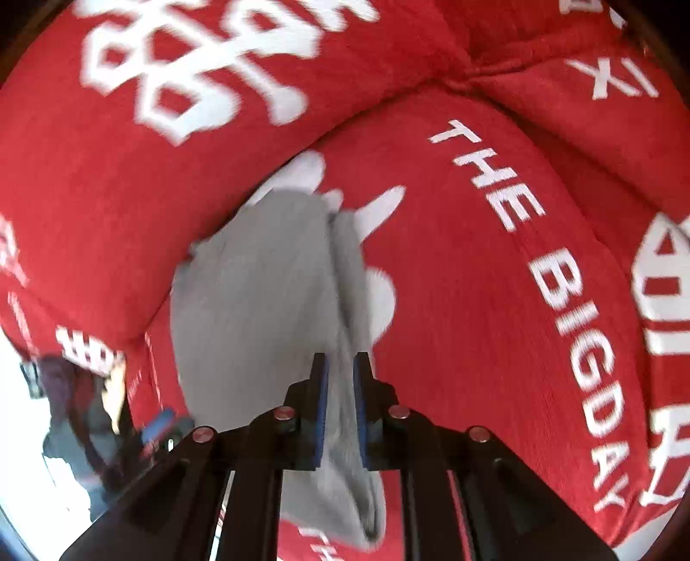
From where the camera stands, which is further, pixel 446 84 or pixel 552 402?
pixel 446 84

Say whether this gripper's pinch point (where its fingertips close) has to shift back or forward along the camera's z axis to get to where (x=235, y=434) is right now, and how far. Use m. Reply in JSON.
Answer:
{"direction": "back", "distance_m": 0.057}

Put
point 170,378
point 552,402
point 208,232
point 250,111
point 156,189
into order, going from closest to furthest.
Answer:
point 552,402 → point 250,111 → point 156,189 → point 208,232 → point 170,378

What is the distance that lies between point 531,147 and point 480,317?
138 mm

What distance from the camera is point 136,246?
225 millimetres

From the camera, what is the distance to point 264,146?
0.18m

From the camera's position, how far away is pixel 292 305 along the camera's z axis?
0.530 ft

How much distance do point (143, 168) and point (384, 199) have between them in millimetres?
190

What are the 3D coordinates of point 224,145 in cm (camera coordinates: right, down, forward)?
(-8.5, -11.1, 16.4)

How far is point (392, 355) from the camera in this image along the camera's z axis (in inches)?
6.48

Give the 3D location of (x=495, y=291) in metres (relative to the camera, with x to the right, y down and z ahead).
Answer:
(0.092, -0.002, 0.137)

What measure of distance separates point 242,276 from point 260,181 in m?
0.11

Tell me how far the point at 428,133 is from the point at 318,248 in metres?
0.12

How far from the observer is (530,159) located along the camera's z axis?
13.5cm

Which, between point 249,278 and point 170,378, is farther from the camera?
point 170,378

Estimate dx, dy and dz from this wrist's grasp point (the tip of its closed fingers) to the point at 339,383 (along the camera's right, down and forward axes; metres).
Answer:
(-0.001, 0.014, 0.018)

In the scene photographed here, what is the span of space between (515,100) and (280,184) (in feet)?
0.73

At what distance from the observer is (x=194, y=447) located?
0.06 m

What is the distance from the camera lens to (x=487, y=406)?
12.9cm

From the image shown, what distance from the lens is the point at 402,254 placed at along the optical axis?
0.17 metres

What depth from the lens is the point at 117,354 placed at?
1.769ft

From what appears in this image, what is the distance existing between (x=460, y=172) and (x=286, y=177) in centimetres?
15.3

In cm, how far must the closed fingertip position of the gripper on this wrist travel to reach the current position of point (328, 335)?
2.5

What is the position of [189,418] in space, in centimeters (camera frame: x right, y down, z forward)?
(-14.8, 12.3, 21.3)

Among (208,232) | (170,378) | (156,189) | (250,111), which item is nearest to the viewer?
(250,111)

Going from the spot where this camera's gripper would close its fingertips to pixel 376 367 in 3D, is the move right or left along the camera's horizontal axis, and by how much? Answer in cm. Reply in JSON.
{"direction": "right", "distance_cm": 2.4}

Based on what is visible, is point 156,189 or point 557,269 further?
point 156,189
